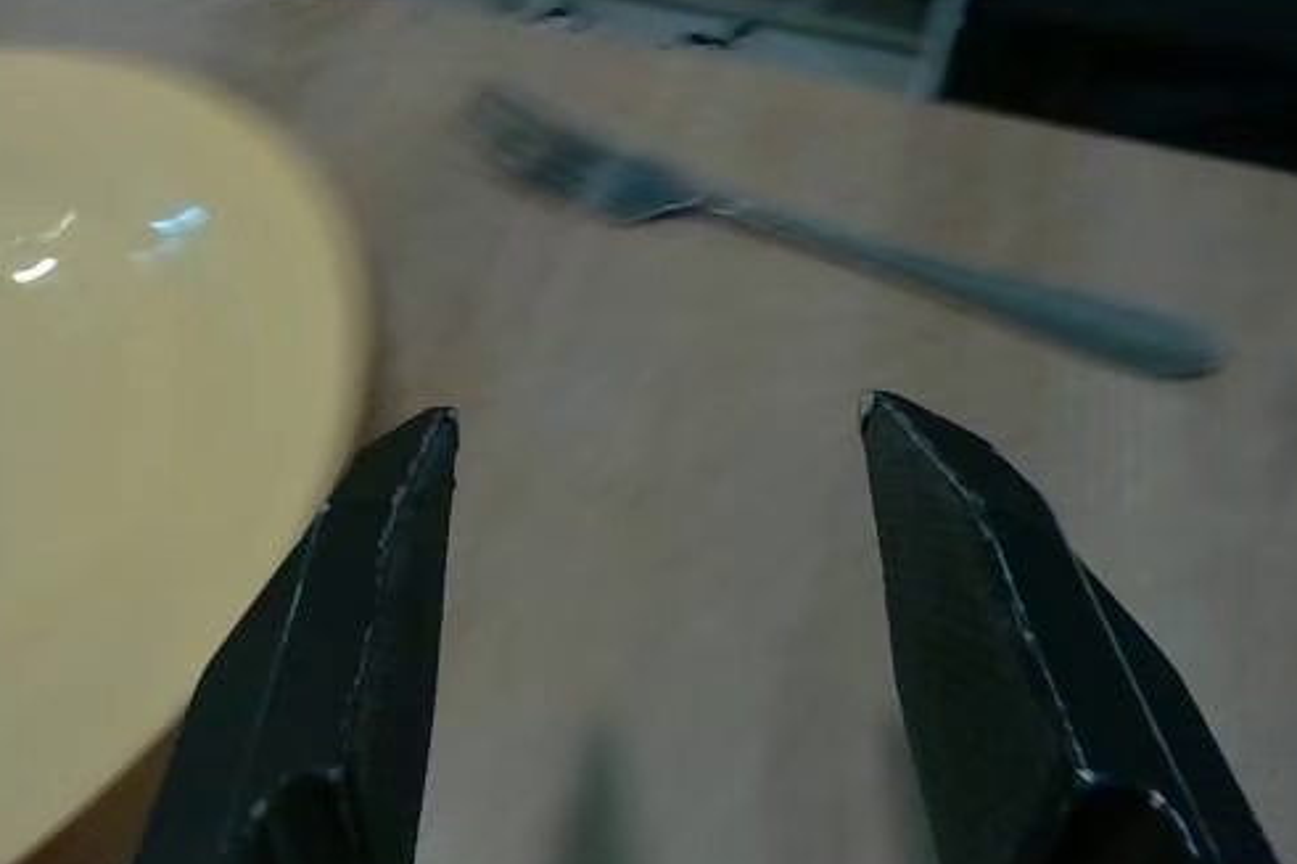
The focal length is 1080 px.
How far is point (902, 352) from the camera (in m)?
0.226
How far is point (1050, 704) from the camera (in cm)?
7.0
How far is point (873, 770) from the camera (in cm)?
16.9
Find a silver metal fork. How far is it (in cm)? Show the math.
Position in the image: (830, 239)
Endpoints: (467, 124), (1205, 376)
Size in pixels = √((1205 − 467)² + (376 − 124)²) = 780 px
Real size ≈ 17.7 cm
Distance = focal length × real size ÷ size in pixels = 1080 × 17.7 ÷ 780 = 24.5 cm
